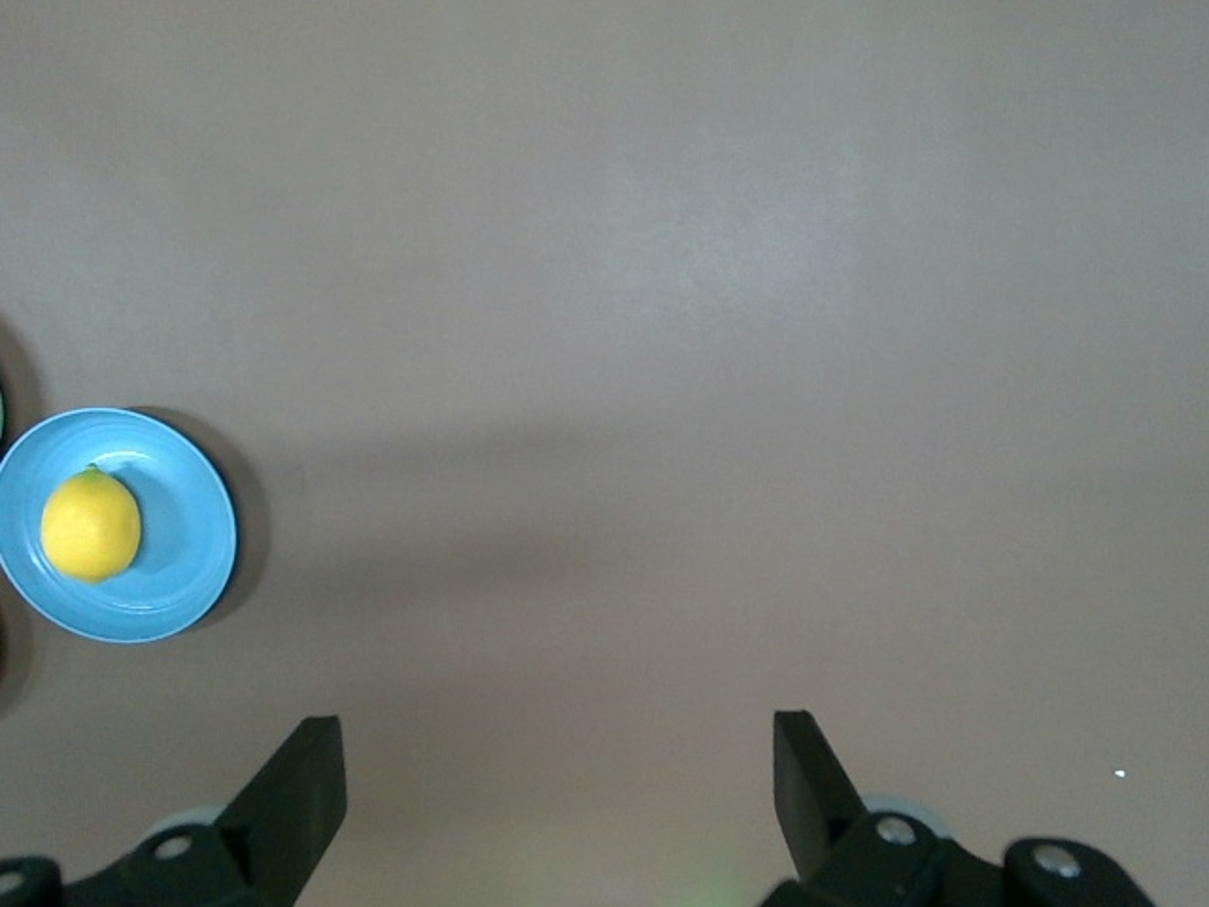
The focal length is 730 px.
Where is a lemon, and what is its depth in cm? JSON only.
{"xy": [89, 518], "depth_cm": 55.4}
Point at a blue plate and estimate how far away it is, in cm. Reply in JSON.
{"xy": [178, 575], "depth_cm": 61.6}
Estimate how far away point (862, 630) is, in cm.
63.0
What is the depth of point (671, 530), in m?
0.61
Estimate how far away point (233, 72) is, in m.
0.55
